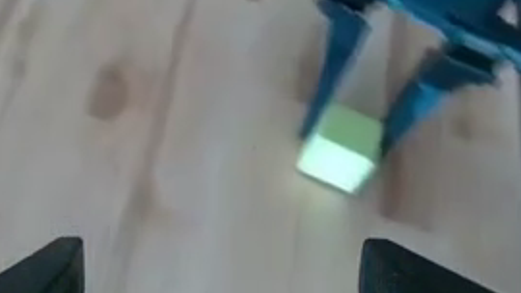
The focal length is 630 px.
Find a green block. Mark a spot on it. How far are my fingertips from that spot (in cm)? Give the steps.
Where the fingertips would meet: at (234, 271), depth ≈ 11.0 cm
Green block: at (346, 143), depth ≈ 31.5 cm
Forward = object depth - fingertip depth = 31.5 - 11.0 = 20.5 cm
Right of the fingertips ≈ 7.6 cm
Down from the fingertips ≈ -2.8 cm
Total distance = √(forward² + right² + down²) = √(20.5² + 7.6² + (-2.8)²) = 22.0 cm
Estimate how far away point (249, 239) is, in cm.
30.7
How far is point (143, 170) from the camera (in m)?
0.31
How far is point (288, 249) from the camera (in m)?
0.31
